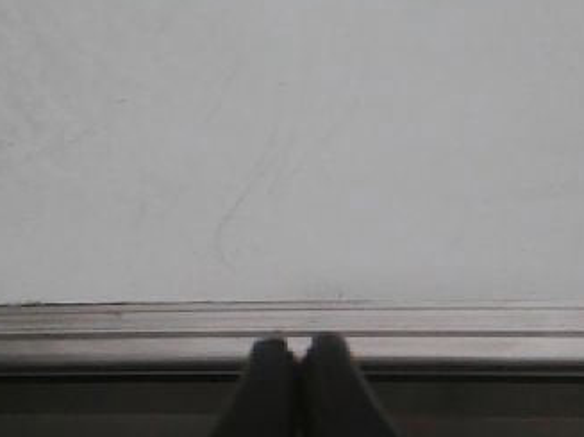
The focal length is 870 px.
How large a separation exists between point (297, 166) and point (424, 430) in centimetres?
9.8

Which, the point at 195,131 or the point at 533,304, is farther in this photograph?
the point at 195,131

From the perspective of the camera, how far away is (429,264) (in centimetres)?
26.8

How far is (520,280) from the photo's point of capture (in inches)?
10.36

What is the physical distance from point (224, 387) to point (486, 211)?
3.95 inches

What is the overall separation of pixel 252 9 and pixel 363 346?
116mm

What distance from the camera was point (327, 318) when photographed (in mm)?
269

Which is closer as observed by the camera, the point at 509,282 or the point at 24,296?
the point at 509,282

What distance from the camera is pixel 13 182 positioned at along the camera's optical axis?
11.68 inches

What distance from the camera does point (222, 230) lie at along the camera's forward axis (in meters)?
0.281

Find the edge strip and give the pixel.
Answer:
(293, 334)

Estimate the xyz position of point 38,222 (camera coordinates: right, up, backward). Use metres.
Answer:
(-0.084, -0.001, -0.293)

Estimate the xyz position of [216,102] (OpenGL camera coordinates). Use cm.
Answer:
(-2.5, 3.8, -28.7)

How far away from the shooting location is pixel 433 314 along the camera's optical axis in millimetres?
265

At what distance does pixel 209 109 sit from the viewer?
28.8cm

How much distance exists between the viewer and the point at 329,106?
0.919 ft

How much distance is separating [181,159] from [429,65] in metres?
0.086
